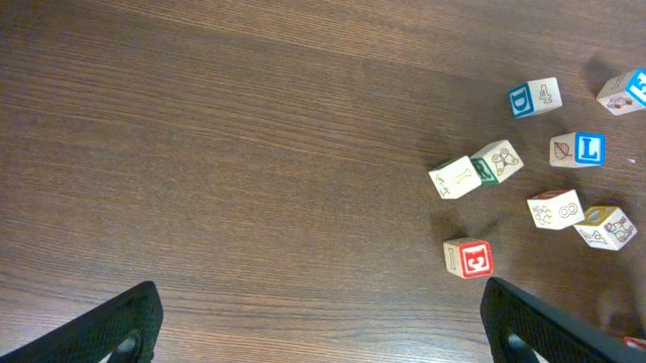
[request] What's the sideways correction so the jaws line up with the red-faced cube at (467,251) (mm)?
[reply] Right 131 millimeters.
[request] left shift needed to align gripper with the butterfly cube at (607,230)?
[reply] No.
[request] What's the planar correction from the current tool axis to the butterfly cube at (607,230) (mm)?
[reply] Right 271 millimeters, down 106 millimeters.
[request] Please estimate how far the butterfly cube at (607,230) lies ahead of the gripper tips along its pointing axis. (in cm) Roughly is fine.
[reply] 19 centimeters.
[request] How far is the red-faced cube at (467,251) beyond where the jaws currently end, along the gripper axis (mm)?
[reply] 167 millimeters.
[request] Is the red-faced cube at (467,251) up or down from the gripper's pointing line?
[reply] Down.
